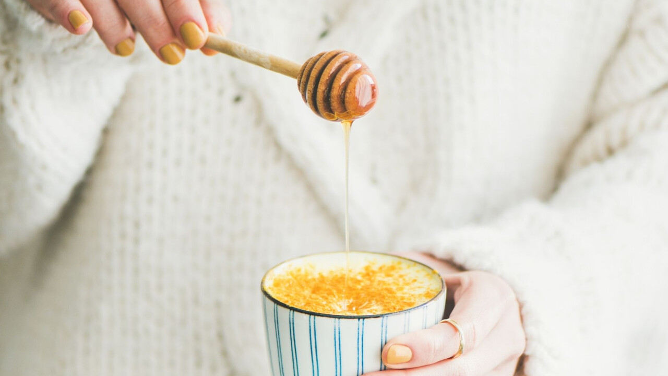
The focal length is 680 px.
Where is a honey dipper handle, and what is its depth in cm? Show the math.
Location: (252, 55)
Edge pixels: (207, 39), (298, 72)
Size in the image = sqrt((298 - 207)^2 + (72 - 39)^2) = 97 px
Physical size: about 4.4 cm
Depth = focal length * physical size / size in the image = 680 * 4.4 / 97 = 30.8 cm
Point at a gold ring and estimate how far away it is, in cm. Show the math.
Location: (459, 333)
Edge pixels: (451, 318), (461, 355)
Size in the image = sqrt((461 - 451)^2 + (355 - 318)^2) = 38 px
Physical size: about 1.7 cm
Depth = focal length * physical size / size in the image = 680 * 1.7 / 38 = 30.4 cm
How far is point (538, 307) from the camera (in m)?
0.338
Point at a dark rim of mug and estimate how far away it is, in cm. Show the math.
Location: (350, 316)
Edge pixels: (260, 288), (444, 288)
Size in the image = 444 - 260 = 184 px
Physical size: about 8.2 cm
Depth = focal length * physical size / size in the image = 680 * 8.2 / 184 = 30.3 cm
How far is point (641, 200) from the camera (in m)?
0.433
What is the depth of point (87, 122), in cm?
43.1
